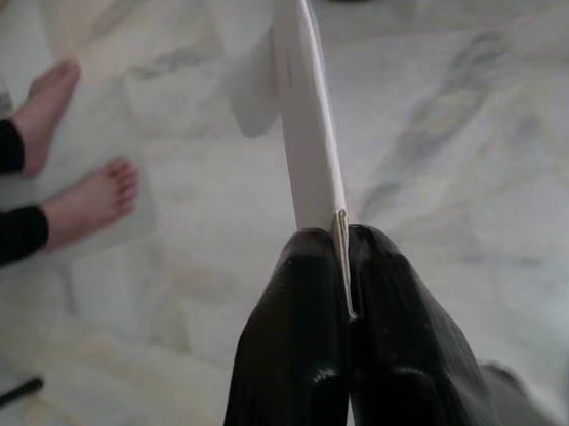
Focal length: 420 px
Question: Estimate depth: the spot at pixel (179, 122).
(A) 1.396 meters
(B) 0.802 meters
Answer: B

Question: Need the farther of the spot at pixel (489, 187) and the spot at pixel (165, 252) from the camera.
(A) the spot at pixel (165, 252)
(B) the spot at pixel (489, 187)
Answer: A

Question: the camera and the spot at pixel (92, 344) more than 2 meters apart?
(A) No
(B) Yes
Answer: A

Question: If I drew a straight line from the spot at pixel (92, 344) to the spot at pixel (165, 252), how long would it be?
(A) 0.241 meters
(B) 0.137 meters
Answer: A

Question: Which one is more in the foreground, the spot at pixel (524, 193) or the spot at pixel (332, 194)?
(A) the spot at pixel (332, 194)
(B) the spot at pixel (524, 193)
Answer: A

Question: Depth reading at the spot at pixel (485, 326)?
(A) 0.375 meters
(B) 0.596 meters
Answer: B

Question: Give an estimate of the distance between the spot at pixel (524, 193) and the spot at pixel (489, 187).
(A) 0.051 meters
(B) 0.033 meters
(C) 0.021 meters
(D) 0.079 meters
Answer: A

